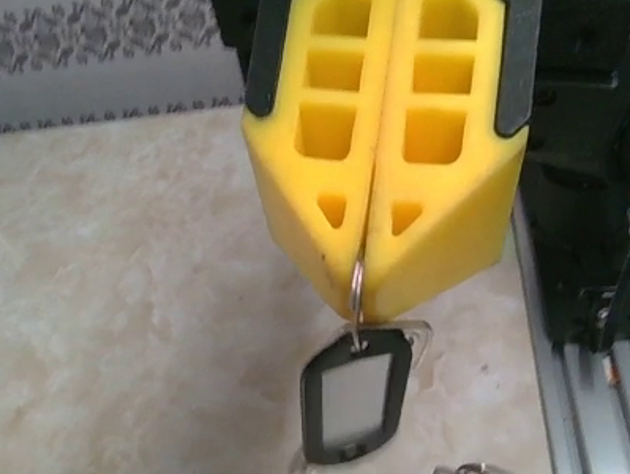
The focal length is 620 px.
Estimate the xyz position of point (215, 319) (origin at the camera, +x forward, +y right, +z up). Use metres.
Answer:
(0.471, -0.075, -0.063)

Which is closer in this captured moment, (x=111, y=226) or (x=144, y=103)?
(x=111, y=226)

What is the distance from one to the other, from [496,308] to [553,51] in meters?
0.295

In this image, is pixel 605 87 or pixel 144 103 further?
pixel 144 103

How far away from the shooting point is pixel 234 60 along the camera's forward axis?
0.743 meters

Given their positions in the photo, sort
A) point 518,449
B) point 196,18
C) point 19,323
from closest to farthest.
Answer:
1. point 518,449
2. point 19,323
3. point 196,18

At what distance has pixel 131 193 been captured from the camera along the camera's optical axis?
24.35 inches

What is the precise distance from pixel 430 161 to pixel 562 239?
0.334 metres

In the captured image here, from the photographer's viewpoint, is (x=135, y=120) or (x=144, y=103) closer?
(x=135, y=120)

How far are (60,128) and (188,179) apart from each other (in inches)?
8.88

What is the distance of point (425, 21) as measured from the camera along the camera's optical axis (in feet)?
0.383

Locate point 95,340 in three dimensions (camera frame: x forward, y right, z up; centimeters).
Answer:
(48.0, -16.8, -8.0)

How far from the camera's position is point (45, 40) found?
0.759 m

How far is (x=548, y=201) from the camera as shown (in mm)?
404

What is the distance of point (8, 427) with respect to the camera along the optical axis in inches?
17.11

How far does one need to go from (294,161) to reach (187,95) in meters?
0.706

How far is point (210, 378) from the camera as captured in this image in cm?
43.0

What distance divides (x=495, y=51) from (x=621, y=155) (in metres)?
0.271

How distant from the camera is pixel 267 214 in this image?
0.123 meters

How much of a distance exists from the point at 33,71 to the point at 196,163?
29.7 cm

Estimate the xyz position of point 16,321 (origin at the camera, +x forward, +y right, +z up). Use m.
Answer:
(0.516, -0.243, -0.070)

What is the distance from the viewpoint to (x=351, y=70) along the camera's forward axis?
116 mm

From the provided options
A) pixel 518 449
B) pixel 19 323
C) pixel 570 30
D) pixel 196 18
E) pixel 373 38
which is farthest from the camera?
pixel 196 18
